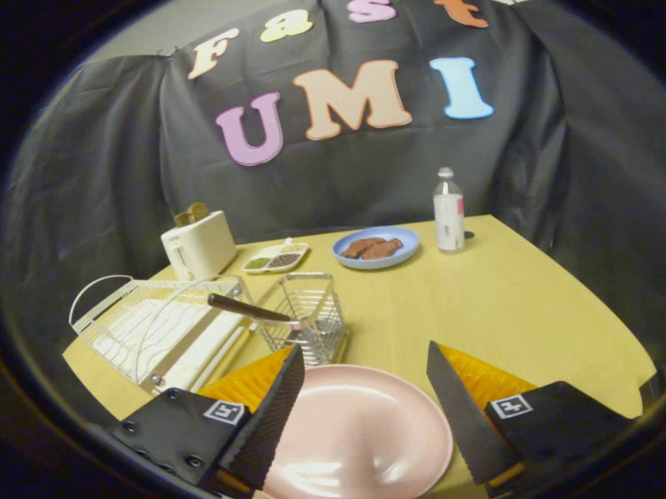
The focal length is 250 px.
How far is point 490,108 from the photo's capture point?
56.7cm

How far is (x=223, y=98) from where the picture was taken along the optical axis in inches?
29.62

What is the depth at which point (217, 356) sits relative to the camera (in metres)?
0.302

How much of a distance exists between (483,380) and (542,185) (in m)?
0.878

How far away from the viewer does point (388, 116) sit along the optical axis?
26.77 inches

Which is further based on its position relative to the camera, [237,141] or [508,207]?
[237,141]

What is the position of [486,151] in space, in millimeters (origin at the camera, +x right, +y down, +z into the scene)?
(478, -370, 622)

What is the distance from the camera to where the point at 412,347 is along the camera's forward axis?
0.915 ft

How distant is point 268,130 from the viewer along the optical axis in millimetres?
785

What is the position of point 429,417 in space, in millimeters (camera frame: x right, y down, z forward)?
(81, 177, 162)

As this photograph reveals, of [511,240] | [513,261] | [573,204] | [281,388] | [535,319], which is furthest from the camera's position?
[573,204]

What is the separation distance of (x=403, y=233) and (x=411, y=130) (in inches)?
16.17

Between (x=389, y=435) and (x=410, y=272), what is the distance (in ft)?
1.147

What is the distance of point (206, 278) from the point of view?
0.587 metres

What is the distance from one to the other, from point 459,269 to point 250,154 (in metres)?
0.830

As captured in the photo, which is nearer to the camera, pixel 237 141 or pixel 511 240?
pixel 511 240

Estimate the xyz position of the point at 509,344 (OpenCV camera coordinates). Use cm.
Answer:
(21.3, 13.7, 22.6)

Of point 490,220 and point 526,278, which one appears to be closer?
point 526,278

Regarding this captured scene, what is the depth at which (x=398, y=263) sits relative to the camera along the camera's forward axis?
0.488m

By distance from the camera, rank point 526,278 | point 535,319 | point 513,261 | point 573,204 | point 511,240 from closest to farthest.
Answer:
point 535,319, point 526,278, point 513,261, point 511,240, point 573,204

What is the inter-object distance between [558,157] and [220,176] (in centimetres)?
129.2

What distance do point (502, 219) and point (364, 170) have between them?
51.7 centimetres

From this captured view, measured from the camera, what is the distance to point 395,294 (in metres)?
0.401
